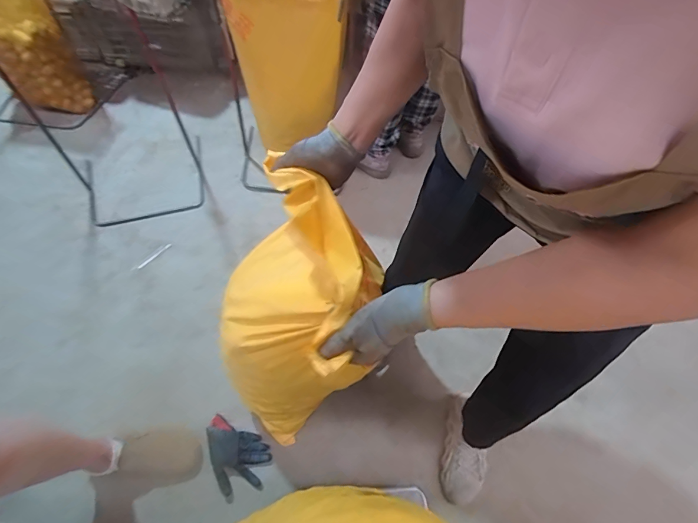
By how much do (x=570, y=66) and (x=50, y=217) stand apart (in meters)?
1.54

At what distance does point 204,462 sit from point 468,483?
63.5 centimetres

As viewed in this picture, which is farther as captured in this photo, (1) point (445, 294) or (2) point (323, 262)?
(2) point (323, 262)

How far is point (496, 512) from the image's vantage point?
92.3 centimetres

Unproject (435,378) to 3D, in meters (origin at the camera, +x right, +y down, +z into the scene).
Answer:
(0.248, 0.334, 1.125)

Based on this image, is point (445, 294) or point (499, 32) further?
point (445, 294)

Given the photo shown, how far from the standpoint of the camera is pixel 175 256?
4.166 ft

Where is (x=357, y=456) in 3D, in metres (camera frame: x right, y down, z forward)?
(0.021, 0.474, 0.961)

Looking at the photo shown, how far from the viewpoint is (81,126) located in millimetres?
1548

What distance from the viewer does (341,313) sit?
1.489 ft

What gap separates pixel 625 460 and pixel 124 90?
6.978 ft

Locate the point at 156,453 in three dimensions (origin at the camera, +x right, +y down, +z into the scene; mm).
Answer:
(-453, 453, 928)

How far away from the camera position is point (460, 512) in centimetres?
90.8

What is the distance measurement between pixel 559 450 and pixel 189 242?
1.23m

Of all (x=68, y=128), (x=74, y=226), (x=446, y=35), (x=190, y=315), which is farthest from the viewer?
(x=68, y=128)

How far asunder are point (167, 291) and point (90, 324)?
21.5 centimetres

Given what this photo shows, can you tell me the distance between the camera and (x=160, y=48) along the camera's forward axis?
1.57 m

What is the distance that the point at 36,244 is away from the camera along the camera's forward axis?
1233 mm

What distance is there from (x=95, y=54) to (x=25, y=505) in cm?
186.4

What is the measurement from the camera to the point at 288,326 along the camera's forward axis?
567mm

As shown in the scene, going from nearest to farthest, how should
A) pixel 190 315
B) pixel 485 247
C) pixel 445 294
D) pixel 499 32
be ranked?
pixel 499 32 < pixel 445 294 < pixel 485 247 < pixel 190 315

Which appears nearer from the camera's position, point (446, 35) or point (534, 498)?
point (446, 35)

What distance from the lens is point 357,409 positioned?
1.02 m
